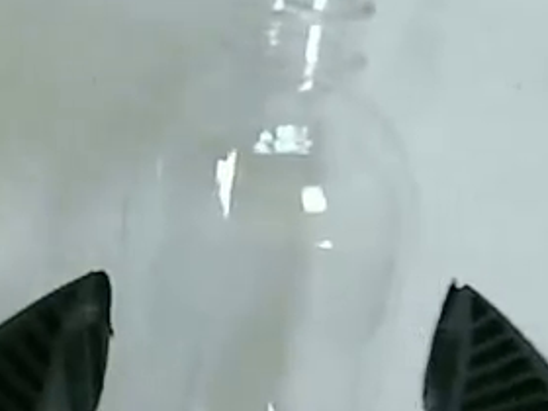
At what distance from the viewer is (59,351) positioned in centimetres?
11.5

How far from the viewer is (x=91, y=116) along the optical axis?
0.135 metres

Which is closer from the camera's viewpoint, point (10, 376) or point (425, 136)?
point (10, 376)

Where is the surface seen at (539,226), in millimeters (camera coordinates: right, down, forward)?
(45, 4, 158)

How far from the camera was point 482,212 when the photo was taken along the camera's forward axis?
0.155 metres

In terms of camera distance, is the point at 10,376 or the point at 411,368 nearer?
the point at 10,376

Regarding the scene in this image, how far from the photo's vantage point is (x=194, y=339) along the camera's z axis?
0.153 m

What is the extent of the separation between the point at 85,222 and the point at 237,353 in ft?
0.121

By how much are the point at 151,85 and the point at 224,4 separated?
16 millimetres

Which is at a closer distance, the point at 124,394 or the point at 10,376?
the point at 10,376

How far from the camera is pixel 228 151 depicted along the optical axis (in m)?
0.142

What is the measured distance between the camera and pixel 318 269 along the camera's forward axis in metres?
0.153

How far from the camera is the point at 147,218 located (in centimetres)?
14.3

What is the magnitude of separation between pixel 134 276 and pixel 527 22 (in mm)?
75

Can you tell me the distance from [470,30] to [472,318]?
0.046 m

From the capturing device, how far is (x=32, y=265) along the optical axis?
0.142 m

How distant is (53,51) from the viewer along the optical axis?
13.1cm

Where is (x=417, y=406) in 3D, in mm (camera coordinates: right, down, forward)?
(27, 38, 168)

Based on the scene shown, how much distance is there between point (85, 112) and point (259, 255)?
38 mm

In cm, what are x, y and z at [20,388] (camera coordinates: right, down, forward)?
(-3.2, 2.3, 10.8)

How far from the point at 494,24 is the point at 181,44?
49 millimetres
